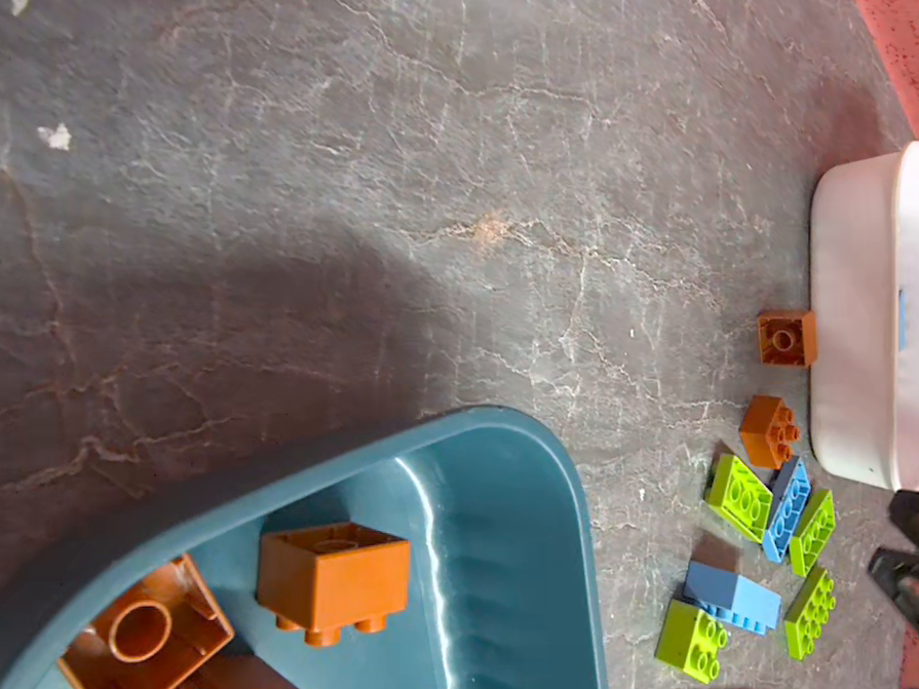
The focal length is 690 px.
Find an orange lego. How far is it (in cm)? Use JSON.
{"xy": [334, 576], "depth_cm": 19.1}
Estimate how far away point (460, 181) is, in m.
0.265
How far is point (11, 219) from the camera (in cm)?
16.3
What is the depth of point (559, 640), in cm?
23.6
